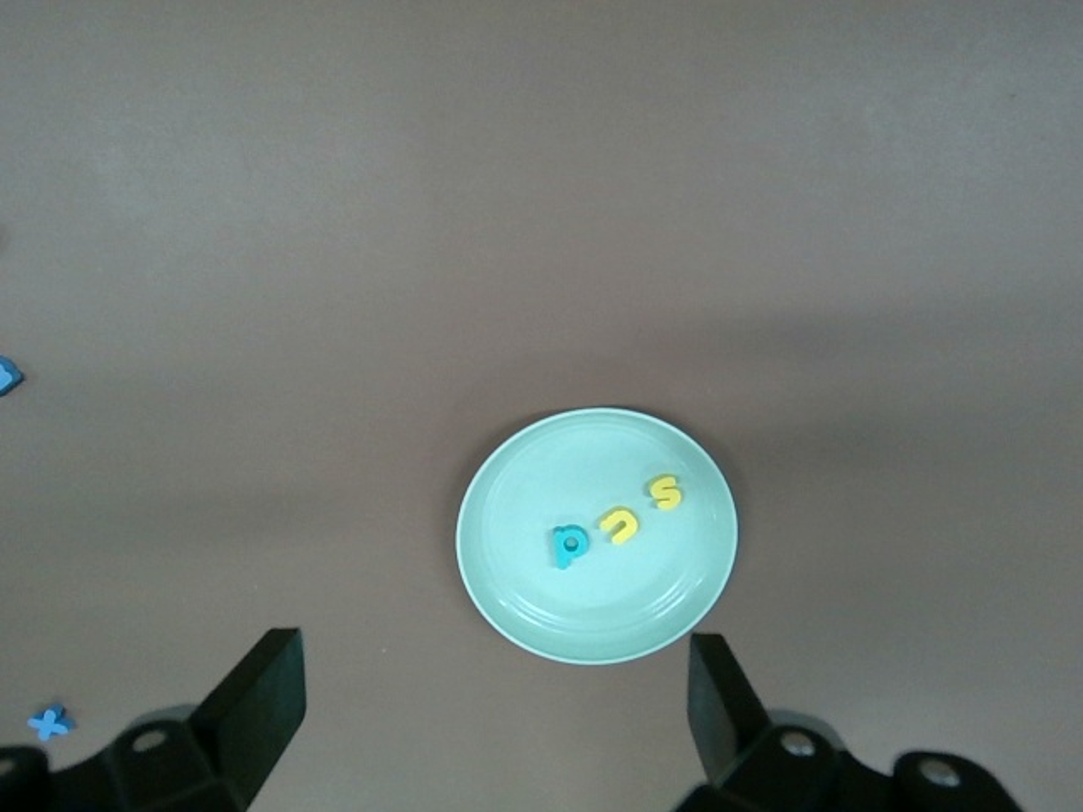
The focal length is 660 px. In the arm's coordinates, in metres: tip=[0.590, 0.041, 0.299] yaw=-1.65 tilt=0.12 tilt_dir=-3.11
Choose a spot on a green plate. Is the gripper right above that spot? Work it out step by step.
Green plate: at (559, 474)
Going straight down, the gripper lands at: (519, 394)
Gap right in the image ≈ 0.028 m
Gap up in the image ≈ -0.058 m
Image right, in the arm's axes = (cos(yaw), sin(yaw)) = (cos(-1.65), sin(-1.65)) = (-0.079, -0.997)
Image up, in the arm's axes = (-sin(yaw), cos(yaw)) = (0.997, -0.079)
Move = gap right × image right + gap up × image up = 0.028 × (-0.079, -0.997) + (-0.058) × (0.997, -0.079) = (-0.060, -0.023) m
New position = tip + move = (0.590, 0.041) + (-0.060, -0.023) = (0.530, 0.018) m
Length of the move = √((-0.060)² + (-0.023)²) = 0.064 m
Lined up (within 0.02 m)? 0.064 ≥ 0.02, so no
